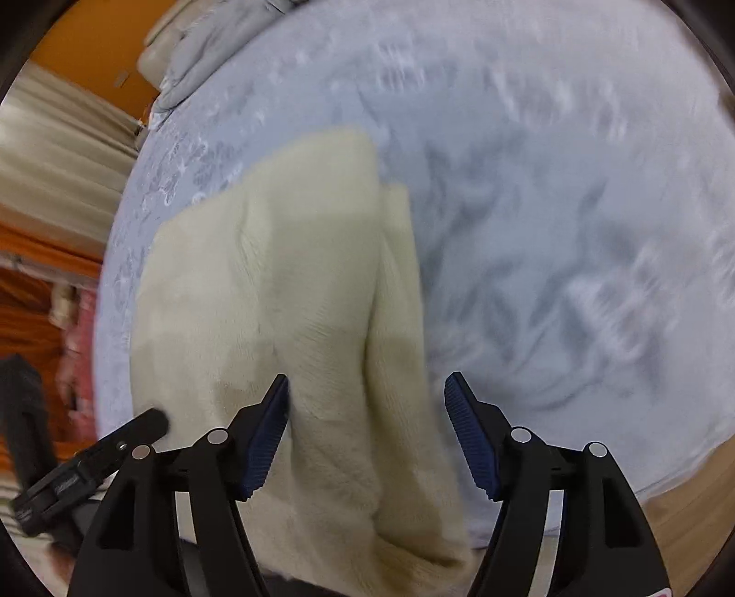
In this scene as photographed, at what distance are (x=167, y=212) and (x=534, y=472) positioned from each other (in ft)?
1.729

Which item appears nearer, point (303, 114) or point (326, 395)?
point (326, 395)

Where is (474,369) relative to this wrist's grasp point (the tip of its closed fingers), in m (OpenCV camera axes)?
(0.052, -0.006, 0.007)

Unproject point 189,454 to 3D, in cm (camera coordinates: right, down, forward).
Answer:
(-5.1, 4.1, 6.2)

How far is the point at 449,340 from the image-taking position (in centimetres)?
14.5

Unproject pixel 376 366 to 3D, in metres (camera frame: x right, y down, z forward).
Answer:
(0.003, 0.023, 0.115)

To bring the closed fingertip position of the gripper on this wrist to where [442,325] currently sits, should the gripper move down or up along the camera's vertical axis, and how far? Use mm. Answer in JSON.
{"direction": "up", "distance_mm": 28}

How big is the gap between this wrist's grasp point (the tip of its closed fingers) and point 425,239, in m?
0.090

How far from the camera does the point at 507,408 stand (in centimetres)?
12.4

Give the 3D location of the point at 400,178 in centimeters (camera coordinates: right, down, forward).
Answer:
(2.1, -8.8, 17.8)

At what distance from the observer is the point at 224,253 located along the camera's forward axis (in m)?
0.152

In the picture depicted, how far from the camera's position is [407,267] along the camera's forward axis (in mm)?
130

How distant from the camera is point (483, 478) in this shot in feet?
0.224

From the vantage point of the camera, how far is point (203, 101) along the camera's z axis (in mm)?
498

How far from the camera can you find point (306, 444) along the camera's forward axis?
0.103 m

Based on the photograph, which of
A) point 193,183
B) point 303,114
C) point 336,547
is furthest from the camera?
point 193,183

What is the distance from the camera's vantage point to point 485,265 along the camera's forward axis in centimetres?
14.4

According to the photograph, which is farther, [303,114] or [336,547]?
[303,114]

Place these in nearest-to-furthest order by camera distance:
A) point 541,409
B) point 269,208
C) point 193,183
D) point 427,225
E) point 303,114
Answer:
point 541,409
point 269,208
point 427,225
point 303,114
point 193,183

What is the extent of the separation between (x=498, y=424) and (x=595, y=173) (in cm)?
16.3

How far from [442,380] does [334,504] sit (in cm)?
8.2

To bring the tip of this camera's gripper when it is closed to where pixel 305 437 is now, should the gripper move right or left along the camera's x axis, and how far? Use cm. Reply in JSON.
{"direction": "left", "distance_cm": 2.6}

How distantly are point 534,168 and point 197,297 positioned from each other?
0.223 meters

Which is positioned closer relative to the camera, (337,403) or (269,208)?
(337,403)

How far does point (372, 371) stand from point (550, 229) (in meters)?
0.122

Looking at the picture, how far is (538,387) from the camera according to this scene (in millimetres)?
119

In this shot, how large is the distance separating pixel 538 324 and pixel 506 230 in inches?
2.16
